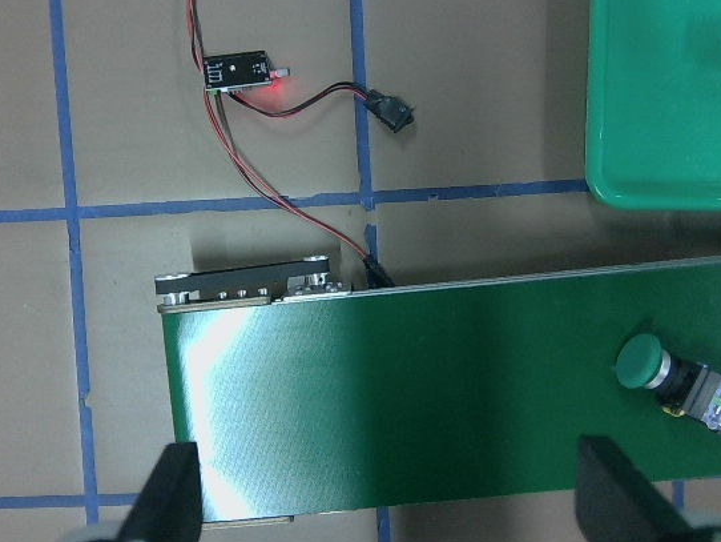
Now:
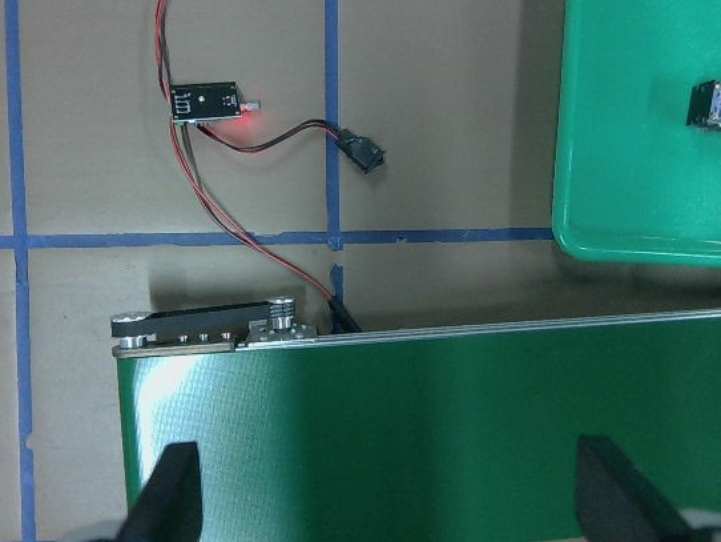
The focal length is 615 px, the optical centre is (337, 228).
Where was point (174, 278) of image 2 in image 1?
[215, 243]
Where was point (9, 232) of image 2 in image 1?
[62, 204]
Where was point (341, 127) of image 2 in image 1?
[368, 88]
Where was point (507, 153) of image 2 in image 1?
[537, 106]
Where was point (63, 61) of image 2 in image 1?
[103, 41]
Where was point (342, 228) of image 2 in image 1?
[374, 188]
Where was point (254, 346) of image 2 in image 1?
[291, 300]
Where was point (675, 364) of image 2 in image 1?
[717, 307]
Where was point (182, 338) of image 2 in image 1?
[222, 295]
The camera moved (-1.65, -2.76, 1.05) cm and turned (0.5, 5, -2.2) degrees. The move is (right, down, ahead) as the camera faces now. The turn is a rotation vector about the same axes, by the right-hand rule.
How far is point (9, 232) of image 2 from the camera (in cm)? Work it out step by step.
In image 1: (62, 204)
Lens distortion: small
With the camera's turn undone = (62, 204) rotated by (-0.5, -5, 2.2) degrees = (-4, 196)
Parallax in y = 196 - 232 = -36 px
Pixels from centre = 196 - 228 = -32 px
Depth = (focal length · move down - pixels from centre · move ahead) / parallax = (615 · (-2.76) - (-32) · 1.05) / (-36) = (-1697.4 - (-33.6)) / (-36) = -1663.8 / (-36) = 46.2 cm
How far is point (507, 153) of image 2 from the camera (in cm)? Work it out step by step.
In image 1: (537, 106)
Lens distortion: small
With the camera's turn undone = (537, 106) rotated by (-0.5, -5, 2.2) degrees = (483, 121)
Parallax in y = 121 - 153 = -32 px
Pixels from centre = 121 - 228 = -107 px
Depth = (focal length · move down - pixels from centre · move ahead) / parallax = (615 · (-2.76) - (-107) · 1.05) / (-32) = (-1697.4 - (-112.35)) / (-32) = -1585.05 / (-32) = 49.5 cm
